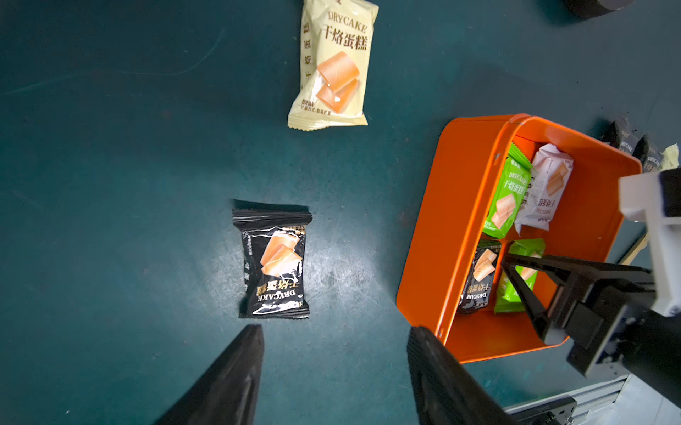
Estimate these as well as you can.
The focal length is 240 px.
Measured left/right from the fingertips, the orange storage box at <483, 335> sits 141 millimeters to the right.
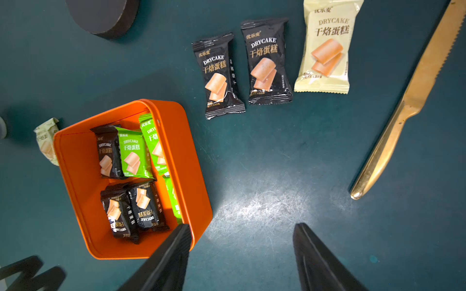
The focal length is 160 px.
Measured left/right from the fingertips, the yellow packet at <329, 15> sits 88 millimeters to the right.
